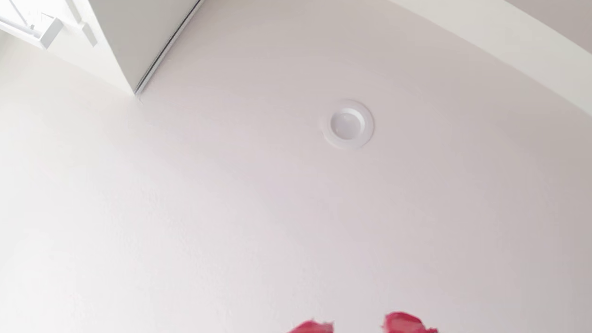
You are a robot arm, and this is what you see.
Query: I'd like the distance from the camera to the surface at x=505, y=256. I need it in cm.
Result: Roughly 141.7cm.
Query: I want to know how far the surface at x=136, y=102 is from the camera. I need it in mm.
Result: Roughly 1606mm.
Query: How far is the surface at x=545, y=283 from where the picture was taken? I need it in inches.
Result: Roughly 54.6in.
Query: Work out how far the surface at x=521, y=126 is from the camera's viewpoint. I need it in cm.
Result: Roughly 155.0cm.
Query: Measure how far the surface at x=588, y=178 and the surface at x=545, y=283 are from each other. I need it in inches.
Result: Roughly 13.7in.
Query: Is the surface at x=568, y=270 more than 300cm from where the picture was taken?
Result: No.
